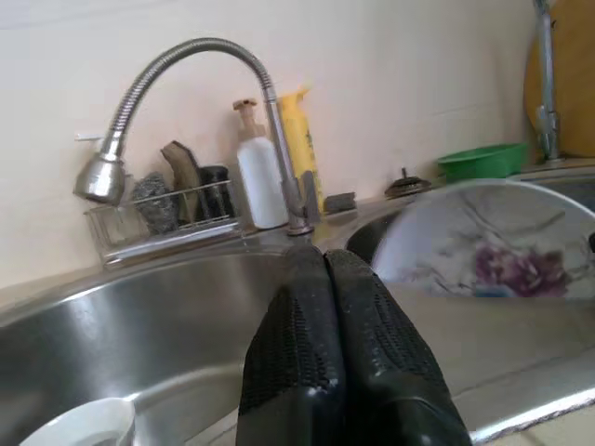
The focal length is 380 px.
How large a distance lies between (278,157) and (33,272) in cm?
40.3

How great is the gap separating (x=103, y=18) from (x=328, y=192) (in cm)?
41.2

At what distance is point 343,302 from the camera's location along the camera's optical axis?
0.227ft

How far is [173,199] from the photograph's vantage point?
1.691ft

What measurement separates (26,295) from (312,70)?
1.665 ft

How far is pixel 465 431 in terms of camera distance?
56mm

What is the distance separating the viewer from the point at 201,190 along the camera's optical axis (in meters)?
0.517

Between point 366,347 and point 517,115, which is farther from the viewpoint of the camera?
point 517,115

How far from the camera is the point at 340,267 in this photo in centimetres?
8.0

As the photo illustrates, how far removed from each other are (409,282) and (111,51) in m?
0.507

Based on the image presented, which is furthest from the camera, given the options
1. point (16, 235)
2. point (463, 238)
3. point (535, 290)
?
point (16, 235)

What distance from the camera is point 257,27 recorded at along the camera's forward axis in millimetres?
560

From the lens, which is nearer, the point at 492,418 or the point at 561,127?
the point at 492,418

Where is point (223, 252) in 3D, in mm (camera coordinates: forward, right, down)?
(499, -98, 39)

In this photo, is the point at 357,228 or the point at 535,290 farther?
the point at 357,228

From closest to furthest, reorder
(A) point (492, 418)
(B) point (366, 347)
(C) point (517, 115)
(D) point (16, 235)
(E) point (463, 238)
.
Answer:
(B) point (366, 347) → (A) point (492, 418) → (E) point (463, 238) → (D) point (16, 235) → (C) point (517, 115)

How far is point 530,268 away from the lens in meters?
0.293

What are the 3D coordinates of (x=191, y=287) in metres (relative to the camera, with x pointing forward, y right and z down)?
(0.487, -0.138, 0.084)

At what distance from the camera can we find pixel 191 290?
487 mm

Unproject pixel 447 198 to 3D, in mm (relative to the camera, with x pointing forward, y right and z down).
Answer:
(342, 136, -22)

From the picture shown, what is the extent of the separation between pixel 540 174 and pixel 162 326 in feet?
1.847

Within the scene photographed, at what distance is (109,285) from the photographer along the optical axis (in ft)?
1.545

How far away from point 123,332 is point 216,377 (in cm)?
12.7
